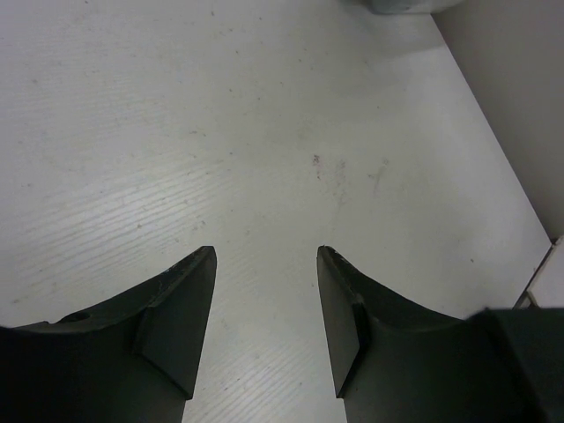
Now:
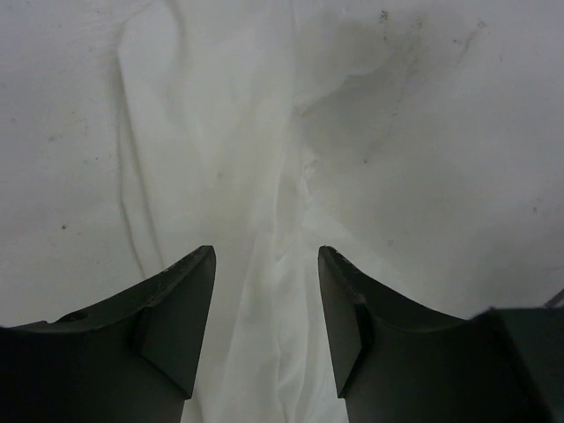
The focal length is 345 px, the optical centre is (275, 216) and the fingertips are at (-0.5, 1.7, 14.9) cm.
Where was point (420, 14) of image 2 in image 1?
[342, 156]
